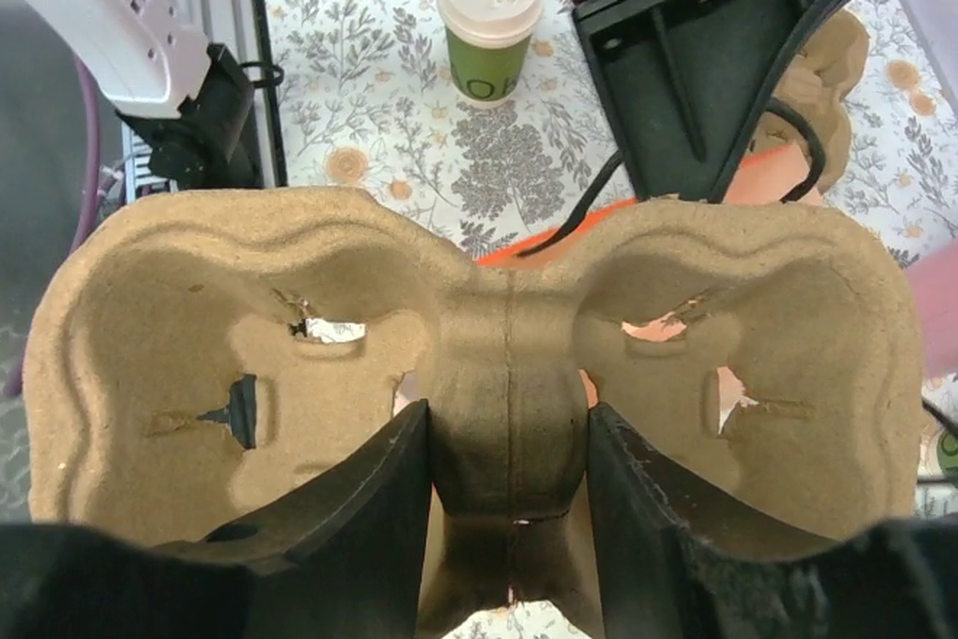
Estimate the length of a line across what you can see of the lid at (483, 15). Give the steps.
Real span ≈ 8.3 cm
Endpoints: (441, 15), (541, 15)
Apparent span = 541 - 441 = 100 px
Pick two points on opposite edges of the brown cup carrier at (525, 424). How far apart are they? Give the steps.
Real span ≈ 21.0 cm
Endpoints: (27, 407), (916, 438)
Apparent span = sqrt((916 - 27)^2 + (438 - 407)^2) = 890 px
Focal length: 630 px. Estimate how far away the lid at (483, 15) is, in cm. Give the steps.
Distance = focal length * real span / apparent span = 630 * 8.3 / 100 = 52.3 cm
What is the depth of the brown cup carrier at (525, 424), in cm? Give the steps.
Distance = focal length * real span / apparent span = 630 * 21.0 / 890 = 14.9 cm
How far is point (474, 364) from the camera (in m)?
0.133
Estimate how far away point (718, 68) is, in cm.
19.2
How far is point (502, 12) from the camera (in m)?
0.507
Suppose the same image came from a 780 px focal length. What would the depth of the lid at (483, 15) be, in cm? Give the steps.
Distance = focal length * real span / apparent span = 780 * 8.3 / 100 = 64.7 cm
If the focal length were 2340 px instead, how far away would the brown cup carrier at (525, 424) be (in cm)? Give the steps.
Distance = focal length * real span / apparent span = 2340 * 21.0 / 890 = 55.2 cm
